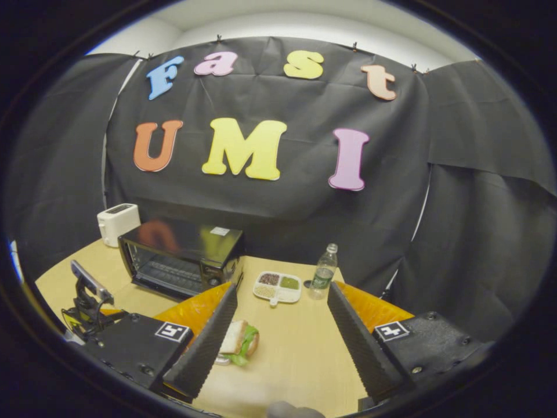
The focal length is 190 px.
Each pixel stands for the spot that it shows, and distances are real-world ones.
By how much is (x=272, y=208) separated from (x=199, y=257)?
1.411ft

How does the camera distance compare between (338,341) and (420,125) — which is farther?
(420,125)

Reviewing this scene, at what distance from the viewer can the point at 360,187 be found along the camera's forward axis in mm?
722

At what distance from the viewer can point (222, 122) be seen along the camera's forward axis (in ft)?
2.284

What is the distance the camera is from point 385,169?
0.703 m

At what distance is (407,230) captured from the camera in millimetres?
758

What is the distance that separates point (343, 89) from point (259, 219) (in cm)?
77.9

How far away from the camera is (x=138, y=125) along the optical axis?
658 mm

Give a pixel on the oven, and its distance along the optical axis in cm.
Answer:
(180, 258), 37.3 cm

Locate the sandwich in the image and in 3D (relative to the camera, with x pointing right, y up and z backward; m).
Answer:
[238,341], at (-0.072, -0.269, -0.244)

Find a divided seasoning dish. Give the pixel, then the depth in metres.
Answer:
[278, 287], 0.542 metres

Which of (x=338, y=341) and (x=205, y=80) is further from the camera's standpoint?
(x=205, y=80)

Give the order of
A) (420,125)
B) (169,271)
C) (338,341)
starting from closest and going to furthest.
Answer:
(338,341), (169,271), (420,125)

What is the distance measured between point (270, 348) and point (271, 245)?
51.8 centimetres

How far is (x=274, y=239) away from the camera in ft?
2.586

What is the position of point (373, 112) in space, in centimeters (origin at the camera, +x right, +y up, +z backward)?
(42.9, 50.2, -64.9)

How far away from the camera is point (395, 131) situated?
0.659m

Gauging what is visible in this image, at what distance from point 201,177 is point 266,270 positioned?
51.4 centimetres

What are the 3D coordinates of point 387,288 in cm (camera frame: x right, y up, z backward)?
(64.5, -53.1, -85.3)

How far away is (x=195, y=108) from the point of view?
67.6 centimetres
